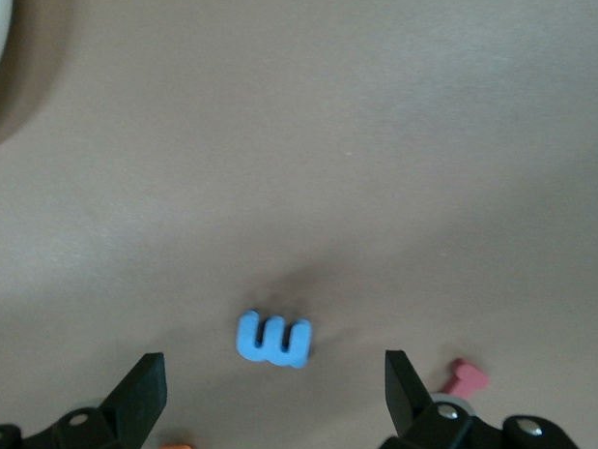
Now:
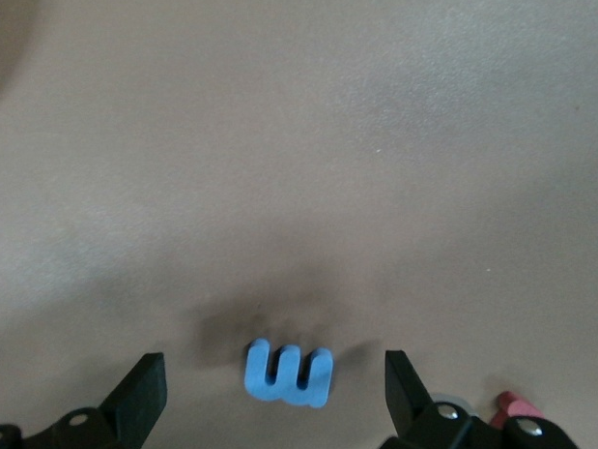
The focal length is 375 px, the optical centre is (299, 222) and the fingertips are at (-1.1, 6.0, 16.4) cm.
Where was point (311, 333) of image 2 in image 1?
[293, 306]
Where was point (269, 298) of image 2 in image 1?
[260, 277]
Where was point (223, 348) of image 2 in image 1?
[219, 318]
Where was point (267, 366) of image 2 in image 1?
[255, 332]
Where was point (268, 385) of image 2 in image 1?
[256, 348]
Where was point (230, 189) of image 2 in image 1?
[226, 185]
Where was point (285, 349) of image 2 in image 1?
[271, 319]
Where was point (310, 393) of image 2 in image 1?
[291, 355]
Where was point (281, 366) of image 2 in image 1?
[267, 333]
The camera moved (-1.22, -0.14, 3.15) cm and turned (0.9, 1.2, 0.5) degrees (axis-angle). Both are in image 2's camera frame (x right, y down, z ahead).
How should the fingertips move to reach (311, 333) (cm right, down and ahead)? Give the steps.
Same point in image 1: (293, 306)
Lens distortion: small
Corrected for the turn = (293, 306) rotated by (-0.9, -1.2, -0.5) degrees = (286, 312)
Parallax in x = 286 - 311 = -25 px
Pixels from centre = 286 - 299 = -13 px
Depth = (focal length * move right - pixels from centre * move ahead) / parallax = (375 * (-1.22) - (-13) * 3.15) / (-25) = (-457.5 - (-40.95)) / (-25) = -416.55 / (-25) = 16.7 cm
Right of the camera = (x - centre x) * depth / focal length = (311 - 299) * 16.7 / 375 = 0.5 cm
Down from the camera = (y - centre y) * depth / focal length = (333 - 222) * 16.7 / 375 = 4.9 cm
Offset = (right, down, depth) - fingertips = (0.5, 4.9, 16.7) - (-1.1, 6.0, 16.4) = (1.6, -1.1, 0.3) cm
Between the fingers? yes
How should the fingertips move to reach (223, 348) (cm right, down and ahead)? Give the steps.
Same point in image 1: (219, 318)
Lens distortion: small
Corrected for the turn = (219, 318) rotated by (-0.9, -1.2, -0.5) degrees = (211, 326)
Parallax in y = 326 - 348 = -22 px
Pixels from centre = 326 - 222 = 104 px
Depth = (focal length * move down - pixels from centre * move ahead) / parallax = (375 * (-0.14) - 104 * 3.15) / (-22) = (-52.5 - 327.6) / (-22) = -380.1 / (-22) = 17.3 cm
Right of the camera = (x - centre x) * depth / focal length = (223 - 299) * 17.3 / 375 = -3.5 cm
Down from the camera = (y - centre y) * depth / focal length = (348 - 222) * 17.3 / 375 = 5.8 cm
Offset = (right, down, depth) - fingertips = (-3.5, 5.8, 17.3) - (-1.1, 6.0, 16.4) = (-2.4, -0.2, 0.9) cm
Between the fingers? maybe
